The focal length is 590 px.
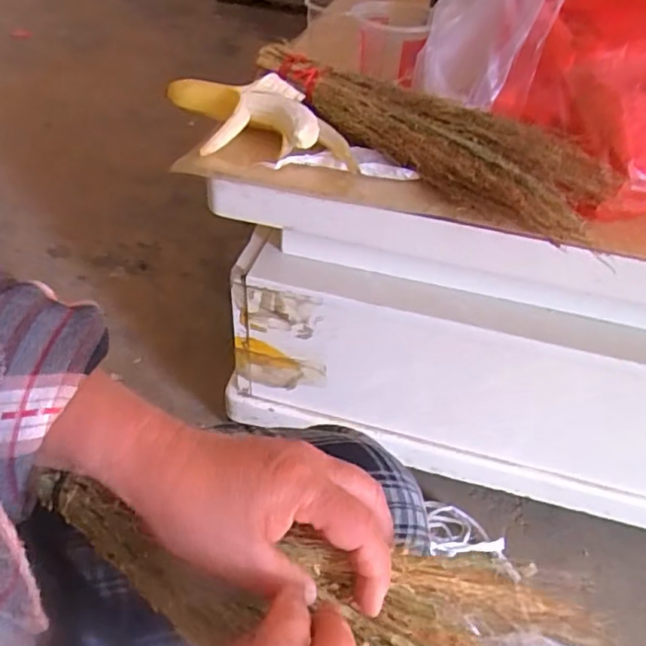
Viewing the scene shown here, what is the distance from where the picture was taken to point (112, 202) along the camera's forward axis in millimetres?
1270

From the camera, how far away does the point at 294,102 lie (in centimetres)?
54.0

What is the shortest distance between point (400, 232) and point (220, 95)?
8.21 inches

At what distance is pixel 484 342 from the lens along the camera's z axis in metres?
0.599

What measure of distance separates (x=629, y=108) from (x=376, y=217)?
215 mm

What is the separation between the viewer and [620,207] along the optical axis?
1.560 feet

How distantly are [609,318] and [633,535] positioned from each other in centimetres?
35.6

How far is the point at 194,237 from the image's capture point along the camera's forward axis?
46.38 inches

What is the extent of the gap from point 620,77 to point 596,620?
0.591 metres

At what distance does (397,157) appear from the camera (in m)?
0.497

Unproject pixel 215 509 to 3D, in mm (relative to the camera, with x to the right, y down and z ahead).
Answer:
(-47, 81, 255)

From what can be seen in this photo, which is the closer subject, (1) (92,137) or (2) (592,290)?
(2) (592,290)

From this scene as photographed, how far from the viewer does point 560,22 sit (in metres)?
0.469

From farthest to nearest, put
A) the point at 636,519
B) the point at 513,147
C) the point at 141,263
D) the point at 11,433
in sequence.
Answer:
the point at 141,263
the point at 636,519
the point at 513,147
the point at 11,433

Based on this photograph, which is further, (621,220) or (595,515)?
(595,515)

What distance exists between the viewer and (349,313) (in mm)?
616

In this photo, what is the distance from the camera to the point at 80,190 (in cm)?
130.5

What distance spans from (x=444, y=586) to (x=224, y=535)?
4.10 inches

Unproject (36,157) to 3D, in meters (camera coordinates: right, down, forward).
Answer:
(-0.703, -0.406, 1.441)

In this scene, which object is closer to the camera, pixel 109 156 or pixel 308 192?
pixel 308 192

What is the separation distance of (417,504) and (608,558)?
51.5 centimetres

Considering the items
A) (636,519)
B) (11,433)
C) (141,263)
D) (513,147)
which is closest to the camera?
(11,433)

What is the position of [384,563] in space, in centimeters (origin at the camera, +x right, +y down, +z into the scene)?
(2.7, 10.8, 26.3)
